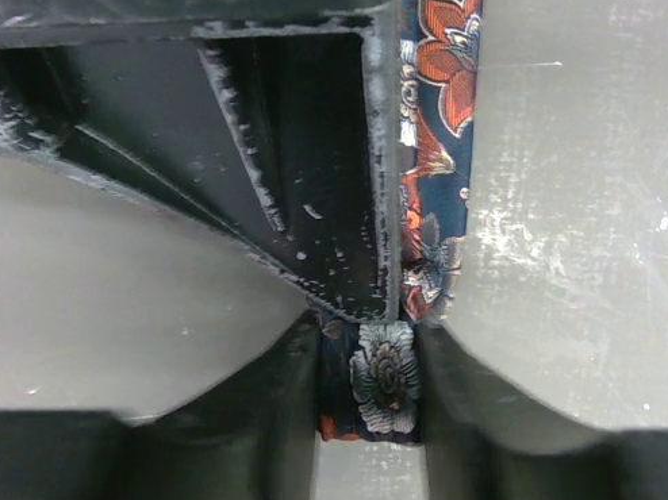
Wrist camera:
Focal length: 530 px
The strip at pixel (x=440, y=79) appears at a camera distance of 0.13 meters.
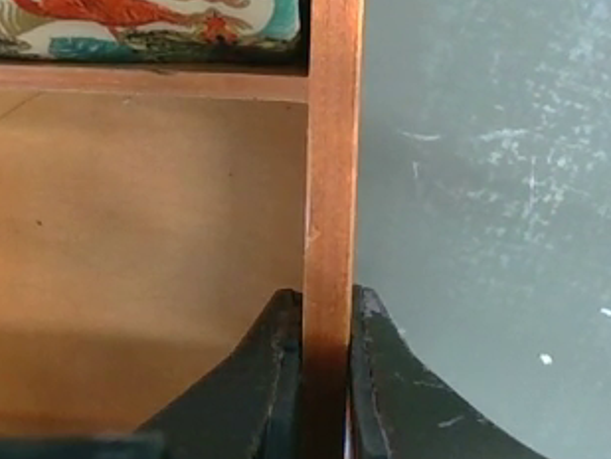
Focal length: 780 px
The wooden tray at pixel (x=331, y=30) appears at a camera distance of 0.10 meters.
